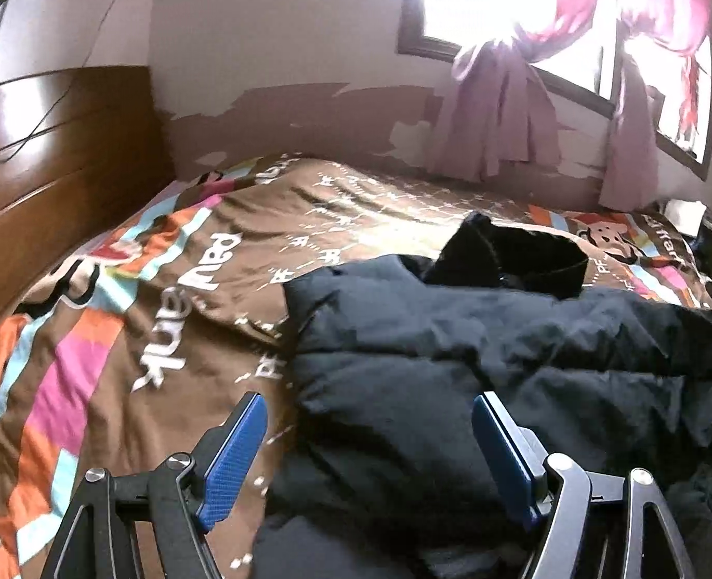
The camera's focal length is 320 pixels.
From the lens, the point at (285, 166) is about 77.3 cm away.
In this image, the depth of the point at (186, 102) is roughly 88.4 cm.
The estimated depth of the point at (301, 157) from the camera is 83.5 cm.
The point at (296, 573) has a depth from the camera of 10.6 cm.
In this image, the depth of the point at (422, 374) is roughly 19.2 cm.
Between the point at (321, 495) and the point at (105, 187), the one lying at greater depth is the point at (105, 187).
